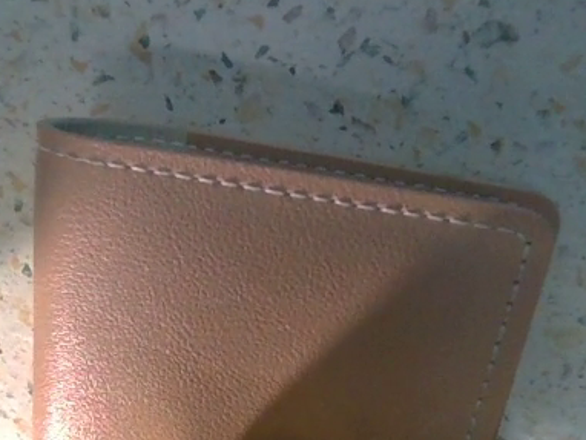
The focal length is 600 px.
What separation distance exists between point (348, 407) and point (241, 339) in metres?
0.018

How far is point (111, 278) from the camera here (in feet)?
0.275

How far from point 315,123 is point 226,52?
1.8 centimetres

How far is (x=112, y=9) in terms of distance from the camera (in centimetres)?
9.8

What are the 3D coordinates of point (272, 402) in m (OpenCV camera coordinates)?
(-0.003, 0.026, 0.085)

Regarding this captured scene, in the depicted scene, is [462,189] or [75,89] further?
[75,89]

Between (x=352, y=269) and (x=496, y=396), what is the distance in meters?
0.027

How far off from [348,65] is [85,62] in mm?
43

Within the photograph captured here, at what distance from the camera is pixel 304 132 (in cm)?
9.7

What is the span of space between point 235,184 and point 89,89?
1.52 inches

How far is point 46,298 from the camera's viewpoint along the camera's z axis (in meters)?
0.088

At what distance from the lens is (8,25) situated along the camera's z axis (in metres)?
0.102

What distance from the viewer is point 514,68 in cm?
8.9

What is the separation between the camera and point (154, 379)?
8.6cm

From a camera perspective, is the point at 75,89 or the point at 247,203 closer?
the point at 247,203

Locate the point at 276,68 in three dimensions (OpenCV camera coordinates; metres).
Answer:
(-0.003, -0.023, 0.095)

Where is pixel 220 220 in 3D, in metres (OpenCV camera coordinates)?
(-0.010, 0.000, 0.081)

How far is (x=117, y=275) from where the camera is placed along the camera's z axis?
8.4cm

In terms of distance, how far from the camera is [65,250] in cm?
8.5
